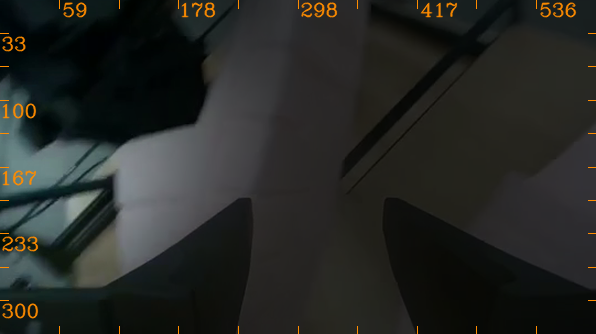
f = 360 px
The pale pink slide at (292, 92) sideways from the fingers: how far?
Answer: Estimate: 0.4 inches to the left.
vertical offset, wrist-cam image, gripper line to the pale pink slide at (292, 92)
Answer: Move 1.2 inches up.
